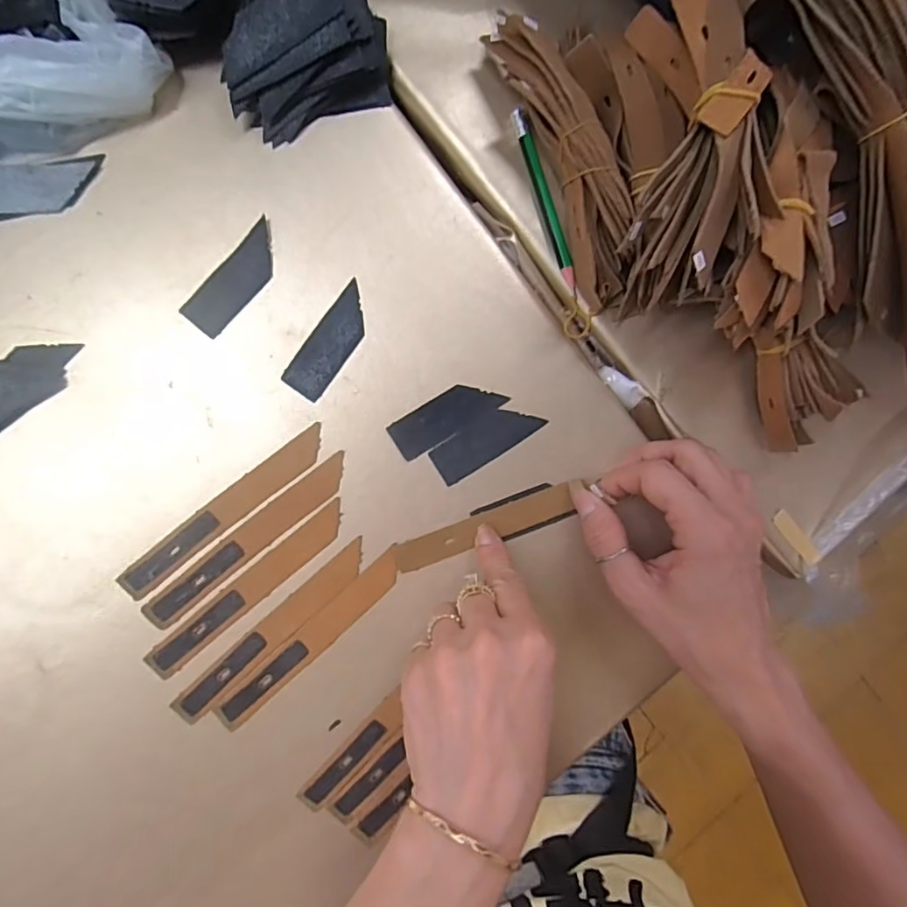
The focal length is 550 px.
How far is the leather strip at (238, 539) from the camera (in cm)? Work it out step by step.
Opposite edges: (149, 619), (342, 466)
Actual size ≈ 13.0 cm
Size in the image = √((342 - 149)² + (619 - 466)²) = 246 px
Depth = focal length × actual size / size in the image = 550 × 13.0 / 246 = 29.1 cm
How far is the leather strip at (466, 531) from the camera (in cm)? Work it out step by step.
Opposite edges: (395, 562), (571, 498)
Actual size ≈ 10.4 cm
Size in the image = √((571 - 395)² + (562 - 498)²) = 187 px
Depth = focal length × actual size / size in the image = 550 × 10.4 / 187 = 30.6 cm
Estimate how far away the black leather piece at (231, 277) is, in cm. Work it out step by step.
Opposite edges: (269, 222), (184, 317)
Actual size ≈ 6.7 cm
Size in the image = √((269 - 184)² + (317 - 222)²) = 127 px
Depth = focal length × actual size / size in the image = 550 × 6.7 / 127 = 29.0 cm
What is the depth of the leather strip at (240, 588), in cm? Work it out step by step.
Opposite edges: (152, 670), (340, 513)
Actual size ≈ 12.9 cm
Size in the image = √((340 - 152)² + (670 - 513)²) = 245 px
Depth = focal length × actual size / size in the image = 550 × 12.9 / 245 = 29.0 cm
